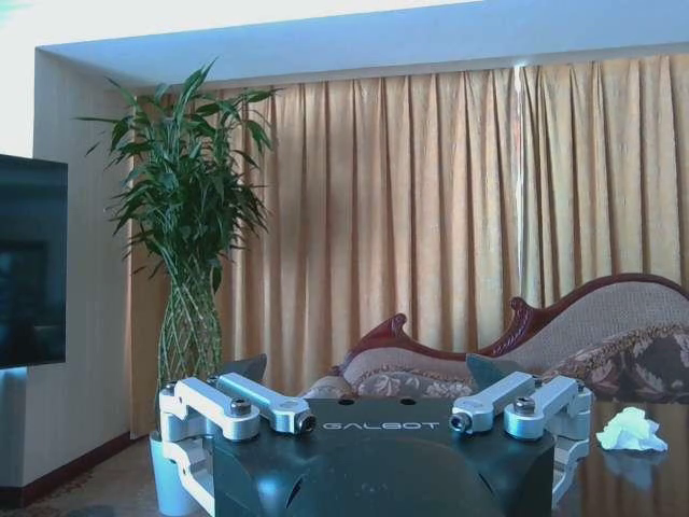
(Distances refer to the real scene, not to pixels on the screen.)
How distant is pixel 276,95 from pixel 139,424? Answer: 2.35 m.
How far back from the lens is pixel 359,122? Answer: 2.70 m.
depth of pixel 590,145 Answer: 2.52 m.
closest to cam between pixel 151,57 and pixel 139,424? Answer: Pixel 151,57.
Not the pixel distance, the real one: how far is pixel 590,145 from pixel 214,344? Answer: 2.42 m.
